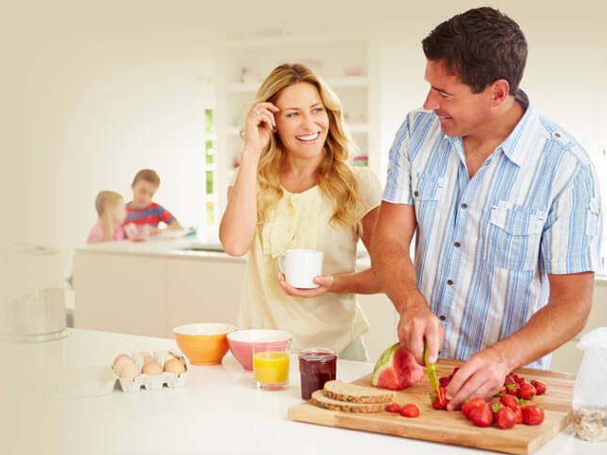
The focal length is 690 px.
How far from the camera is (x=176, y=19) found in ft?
15.5

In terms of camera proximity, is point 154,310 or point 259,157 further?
point 154,310

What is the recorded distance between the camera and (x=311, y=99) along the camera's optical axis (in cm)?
197

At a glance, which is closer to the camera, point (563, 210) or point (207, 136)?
point (563, 210)

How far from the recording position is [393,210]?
1.73 metres

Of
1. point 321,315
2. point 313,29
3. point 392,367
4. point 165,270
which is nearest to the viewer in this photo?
point 392,367

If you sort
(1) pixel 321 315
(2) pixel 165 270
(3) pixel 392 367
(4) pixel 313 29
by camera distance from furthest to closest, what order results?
(4) pixel 313 29, (2) pixel 165 270, (1) pixel 321 315, (3) pixel 392 367

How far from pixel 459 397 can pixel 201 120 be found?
3728 mm

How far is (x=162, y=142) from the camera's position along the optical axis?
465 cm

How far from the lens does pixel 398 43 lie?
160 inches

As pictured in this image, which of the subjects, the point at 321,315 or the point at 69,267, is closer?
the point at 321,315

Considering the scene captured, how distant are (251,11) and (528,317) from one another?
327cm

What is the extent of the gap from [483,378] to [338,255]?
0.77 m

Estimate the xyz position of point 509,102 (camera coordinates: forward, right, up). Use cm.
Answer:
(159, 47, 29)

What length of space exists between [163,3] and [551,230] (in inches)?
124

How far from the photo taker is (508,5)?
3.41m

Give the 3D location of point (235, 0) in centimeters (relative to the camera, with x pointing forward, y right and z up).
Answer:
(430, -42, 141)

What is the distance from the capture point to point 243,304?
2.04m

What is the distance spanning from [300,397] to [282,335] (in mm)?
251

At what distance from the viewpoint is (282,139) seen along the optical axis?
6.70 feet

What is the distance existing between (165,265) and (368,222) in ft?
5.75

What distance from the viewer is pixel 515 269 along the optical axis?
158 cm

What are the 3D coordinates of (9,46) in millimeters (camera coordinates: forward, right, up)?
(518, -220, 136)
